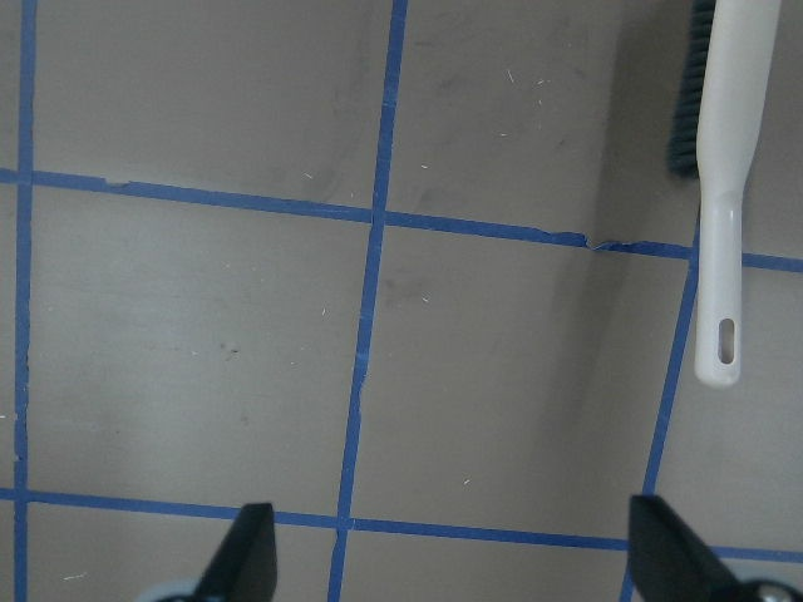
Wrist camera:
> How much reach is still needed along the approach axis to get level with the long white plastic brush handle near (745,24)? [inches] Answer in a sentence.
Along the gripper's pointing direction, the long white plastic brush handle near (745,24) lies ahead of the fingertips by 8 in.
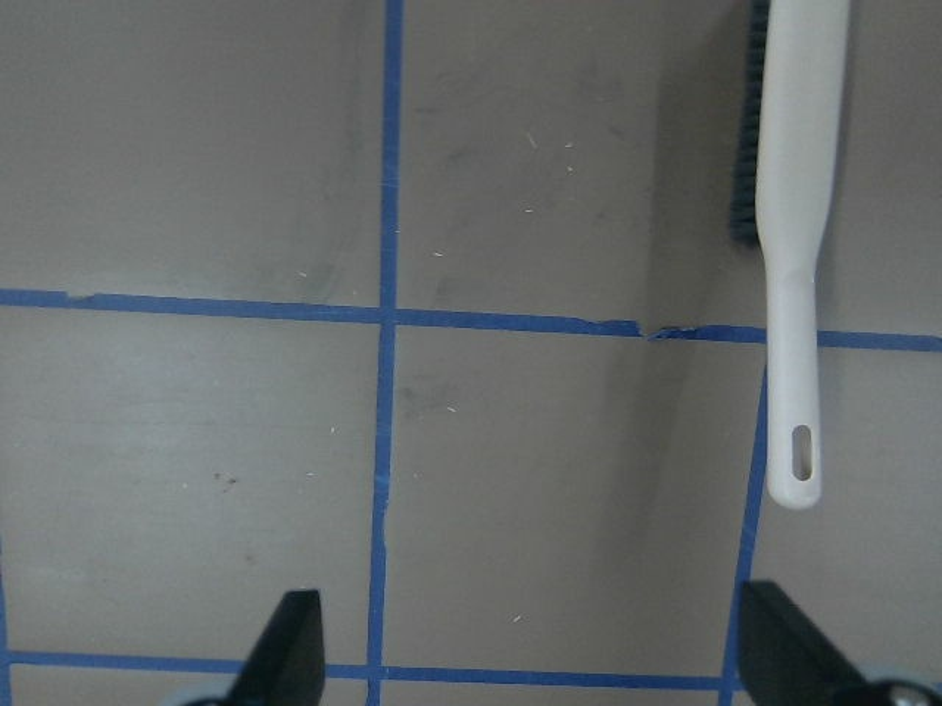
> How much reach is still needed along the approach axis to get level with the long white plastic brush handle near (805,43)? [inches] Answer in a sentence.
Along the gripper's pointing direction, the long white plastic brush handle near (805,43) lies ahead of the fingertips by 8 in.
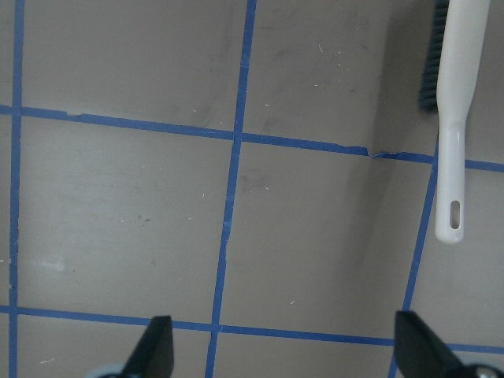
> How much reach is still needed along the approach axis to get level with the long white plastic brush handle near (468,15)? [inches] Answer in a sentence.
Along the gripper's pointing direction, the long white plastic brush handle near (468,15) lies ahead of the fingertips by 8 in.
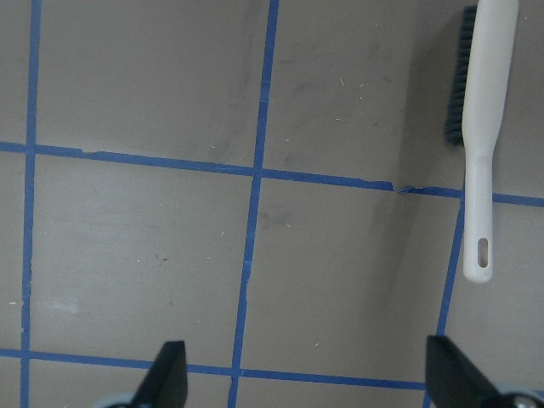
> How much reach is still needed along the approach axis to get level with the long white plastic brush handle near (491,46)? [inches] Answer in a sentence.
Along the gripper's pointing direction, the long white plastic brush handle near (491,46) lies ahead of the fingertips by 9 in.
